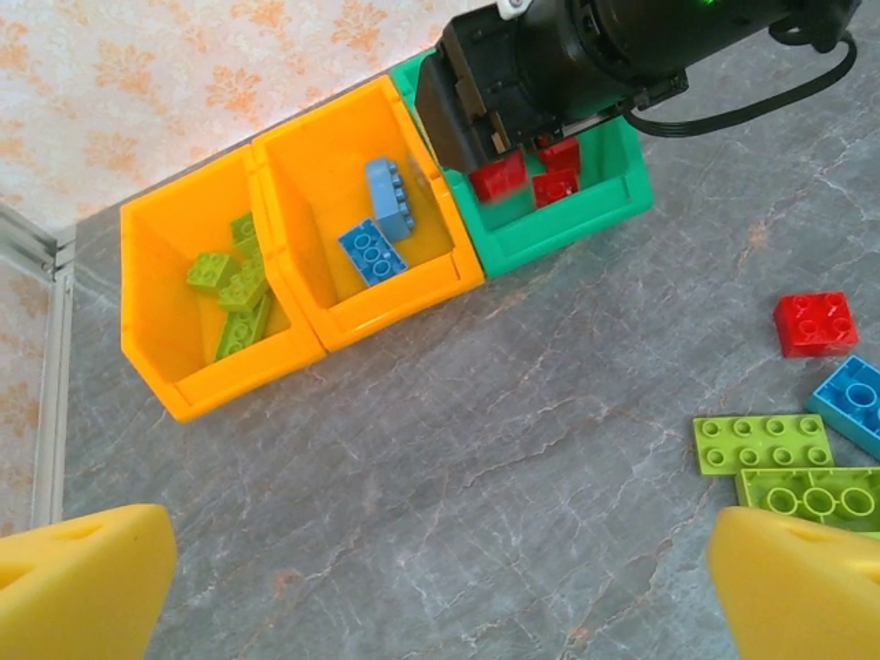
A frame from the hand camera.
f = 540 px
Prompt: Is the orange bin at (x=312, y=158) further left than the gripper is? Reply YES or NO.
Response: YES

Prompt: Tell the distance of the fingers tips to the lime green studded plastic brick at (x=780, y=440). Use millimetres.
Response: about 270 millimetres

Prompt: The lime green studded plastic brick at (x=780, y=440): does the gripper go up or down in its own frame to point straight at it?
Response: down

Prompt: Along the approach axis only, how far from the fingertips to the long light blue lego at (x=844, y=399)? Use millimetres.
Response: about 170 millimetres

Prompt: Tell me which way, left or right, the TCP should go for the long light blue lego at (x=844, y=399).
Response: right

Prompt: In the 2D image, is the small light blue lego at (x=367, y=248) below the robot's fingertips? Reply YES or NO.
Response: NO

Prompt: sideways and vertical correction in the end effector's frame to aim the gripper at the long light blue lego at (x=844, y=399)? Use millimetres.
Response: right 211 millimetres, down 81 millimetres

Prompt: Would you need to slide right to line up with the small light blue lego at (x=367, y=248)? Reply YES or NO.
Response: NO

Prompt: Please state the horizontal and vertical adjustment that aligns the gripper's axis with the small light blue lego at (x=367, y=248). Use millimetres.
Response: left 56 millimetres, down 50 millimetres

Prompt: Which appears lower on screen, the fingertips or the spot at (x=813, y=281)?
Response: the fingertips

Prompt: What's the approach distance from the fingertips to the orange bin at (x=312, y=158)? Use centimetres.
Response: about 39.0 centimetres

